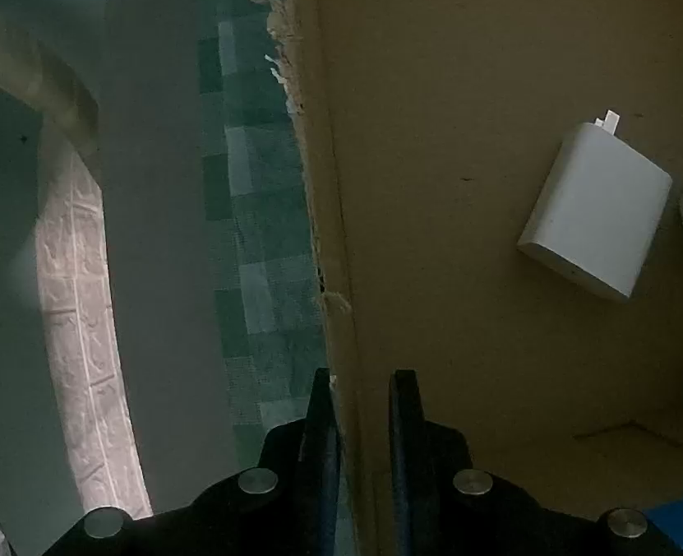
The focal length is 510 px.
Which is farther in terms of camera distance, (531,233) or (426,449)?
(531,233)

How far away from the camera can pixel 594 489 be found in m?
0.155

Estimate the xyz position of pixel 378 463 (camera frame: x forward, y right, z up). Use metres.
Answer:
(0.204, 0.015, -0.079)

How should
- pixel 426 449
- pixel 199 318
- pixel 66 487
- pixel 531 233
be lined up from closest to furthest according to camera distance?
1. pixel 426 449
2. pixel 531 233
3. pixel 199 318
4. pixel 66 487

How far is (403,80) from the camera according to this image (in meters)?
0.210

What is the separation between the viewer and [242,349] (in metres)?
0.214

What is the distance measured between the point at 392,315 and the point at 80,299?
497 millimetres

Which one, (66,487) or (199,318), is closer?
(199,318)

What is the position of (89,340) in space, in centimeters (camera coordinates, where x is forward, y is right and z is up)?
(57.5, -31.9, -8.2)

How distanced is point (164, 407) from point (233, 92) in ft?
0.481

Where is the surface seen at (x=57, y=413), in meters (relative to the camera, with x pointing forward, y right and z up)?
(0.485, -0.319, -0.154)

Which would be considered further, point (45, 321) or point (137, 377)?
point (45, 321)

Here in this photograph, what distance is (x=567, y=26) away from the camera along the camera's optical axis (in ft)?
0.675

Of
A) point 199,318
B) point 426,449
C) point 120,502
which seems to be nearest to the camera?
point 426,449

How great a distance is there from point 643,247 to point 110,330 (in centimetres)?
63.0

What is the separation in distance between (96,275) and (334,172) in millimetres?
518

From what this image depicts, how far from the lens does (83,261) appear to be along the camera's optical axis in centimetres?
58.0

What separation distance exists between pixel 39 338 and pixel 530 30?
533 mm

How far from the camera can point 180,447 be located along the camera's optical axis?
0.214 m

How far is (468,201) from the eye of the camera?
0.684 ft

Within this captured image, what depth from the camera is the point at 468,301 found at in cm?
20.8

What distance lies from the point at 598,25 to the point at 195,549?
264 millimetres

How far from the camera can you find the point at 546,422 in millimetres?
205
